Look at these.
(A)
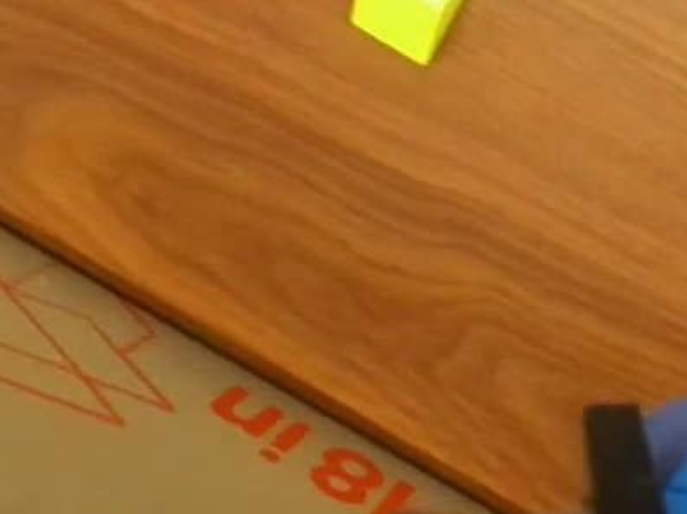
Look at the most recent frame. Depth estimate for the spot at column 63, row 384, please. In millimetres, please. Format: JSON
{"result_mm": 429}
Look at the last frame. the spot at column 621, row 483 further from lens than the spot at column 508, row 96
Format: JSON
{"result": false}
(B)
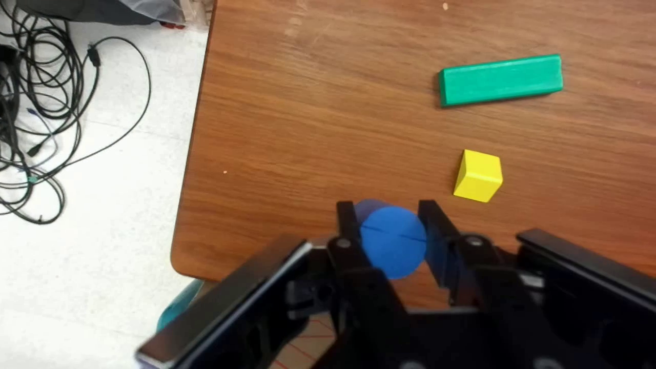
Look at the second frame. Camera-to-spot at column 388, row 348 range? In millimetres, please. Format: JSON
{"result_mm": 74}
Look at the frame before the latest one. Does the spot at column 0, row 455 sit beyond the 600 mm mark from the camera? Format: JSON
{"result": false}
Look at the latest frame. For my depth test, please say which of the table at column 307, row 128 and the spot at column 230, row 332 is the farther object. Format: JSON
{"result": "table at column 307, row 128"}
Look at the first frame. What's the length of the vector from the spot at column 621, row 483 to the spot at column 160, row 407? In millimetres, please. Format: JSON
{"result_mm": 318}
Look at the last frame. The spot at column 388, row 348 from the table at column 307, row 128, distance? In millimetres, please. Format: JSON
{"result_mm": 260}
